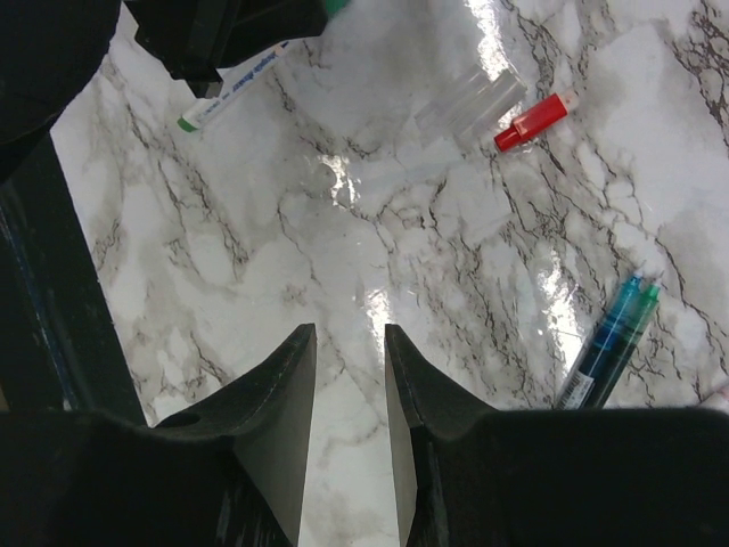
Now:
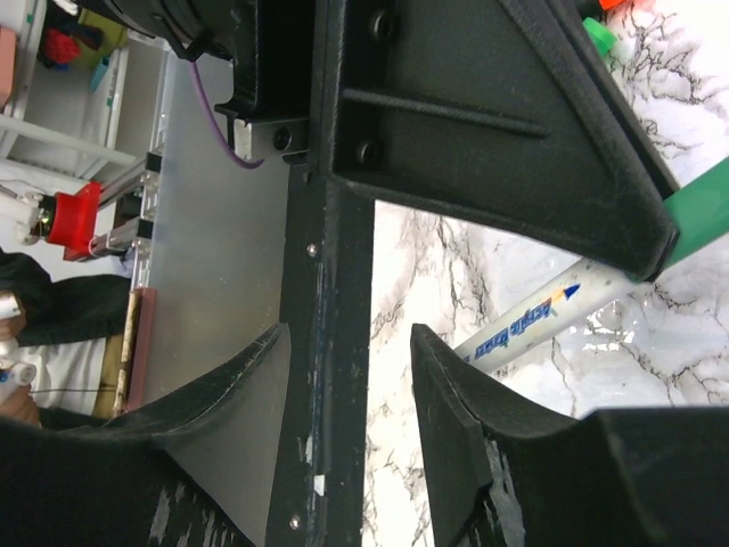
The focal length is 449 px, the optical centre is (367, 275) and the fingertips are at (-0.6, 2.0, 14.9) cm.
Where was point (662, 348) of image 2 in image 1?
[365, 194]
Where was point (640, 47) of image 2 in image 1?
out of view
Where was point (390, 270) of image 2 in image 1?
[92, 188]
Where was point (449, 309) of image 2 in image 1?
[173, 213]
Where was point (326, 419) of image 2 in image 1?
[75, 374]
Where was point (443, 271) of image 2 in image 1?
[154, 174]
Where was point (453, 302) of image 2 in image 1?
[175, 204]
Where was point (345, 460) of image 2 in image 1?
[116, 405]
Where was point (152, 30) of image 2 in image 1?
out of view
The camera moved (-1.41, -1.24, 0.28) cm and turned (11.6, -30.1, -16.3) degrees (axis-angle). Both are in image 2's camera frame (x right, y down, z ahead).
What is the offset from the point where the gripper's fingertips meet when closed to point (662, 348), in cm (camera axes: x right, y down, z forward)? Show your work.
In image 1: (365, 194)
Lens distortion: small, but the shift is too small to rely on once the turn is undone
Depth ≈ 21.6 cm
Right of the camera ≈ 14.4 cm
Down from the camera ≈ 3.5 cm
Offset = (right, down, depth) - fingertips = (14.4, 3.5, 21.6) - (-0.6, 2.0, 14.9) = (15.0, 1.5, 6.7) cm
Between the fingers? no
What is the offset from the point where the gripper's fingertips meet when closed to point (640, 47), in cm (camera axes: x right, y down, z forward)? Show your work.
In image 1: out of view, so can't triangulate
Depth ≈ 24.3 cm
Right of the camera ≈ 15.0 cm
Down from the camera ≈ -12.6 cm
Offset = (right, down, depth) - fingertips = (15.0, -12.6, 24.3) - (-0.6, 2.0, 14.9) = (15.6, -14.6, 9.4) cm
Between the fingers? no
